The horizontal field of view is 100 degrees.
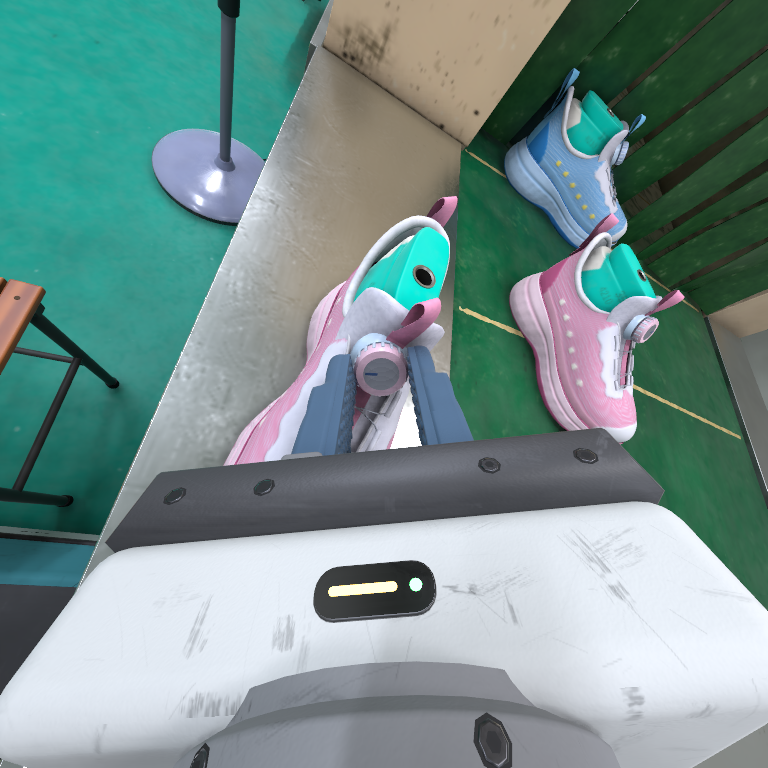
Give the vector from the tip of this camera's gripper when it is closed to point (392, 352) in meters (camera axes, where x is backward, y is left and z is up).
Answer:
(0.010, -0.006, 0.007)

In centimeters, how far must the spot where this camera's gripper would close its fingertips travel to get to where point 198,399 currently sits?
13.9

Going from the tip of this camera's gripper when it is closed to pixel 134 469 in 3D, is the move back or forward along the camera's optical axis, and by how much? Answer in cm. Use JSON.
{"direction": "forward", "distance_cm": 2.8}

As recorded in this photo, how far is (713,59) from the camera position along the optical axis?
396mm

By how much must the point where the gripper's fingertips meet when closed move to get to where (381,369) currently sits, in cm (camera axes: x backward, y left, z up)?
(0.7, 0.0, -0.1)

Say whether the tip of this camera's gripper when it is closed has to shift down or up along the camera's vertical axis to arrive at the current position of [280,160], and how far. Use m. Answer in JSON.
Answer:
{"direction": "up", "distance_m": 0.215}

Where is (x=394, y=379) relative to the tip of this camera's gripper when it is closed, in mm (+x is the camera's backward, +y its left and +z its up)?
(4, -7, -6)

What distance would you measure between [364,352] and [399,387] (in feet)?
0.084

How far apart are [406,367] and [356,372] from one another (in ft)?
0.082

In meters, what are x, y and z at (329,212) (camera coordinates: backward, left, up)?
(-0.326, 0.056, 0.175)

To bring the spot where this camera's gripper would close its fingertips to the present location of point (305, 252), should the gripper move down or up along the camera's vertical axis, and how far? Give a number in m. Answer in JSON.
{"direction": "up", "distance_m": 0.114}

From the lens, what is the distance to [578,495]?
0.061 meters

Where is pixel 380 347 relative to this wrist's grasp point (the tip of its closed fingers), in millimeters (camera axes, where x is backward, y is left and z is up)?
(10, 0, 9)

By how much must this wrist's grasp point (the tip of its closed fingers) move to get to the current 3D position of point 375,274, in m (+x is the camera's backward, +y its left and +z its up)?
(-0.033, 0.004, 0.059)

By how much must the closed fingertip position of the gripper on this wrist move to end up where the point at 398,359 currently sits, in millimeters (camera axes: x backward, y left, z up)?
(9, -9, 3)

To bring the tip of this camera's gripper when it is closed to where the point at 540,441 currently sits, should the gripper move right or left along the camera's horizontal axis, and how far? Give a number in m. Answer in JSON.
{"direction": "right", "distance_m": 0.038}

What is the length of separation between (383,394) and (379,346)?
0.084ft

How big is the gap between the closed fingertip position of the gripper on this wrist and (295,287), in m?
0.159

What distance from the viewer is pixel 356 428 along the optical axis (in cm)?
18.1

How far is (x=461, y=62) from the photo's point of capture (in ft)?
1.328
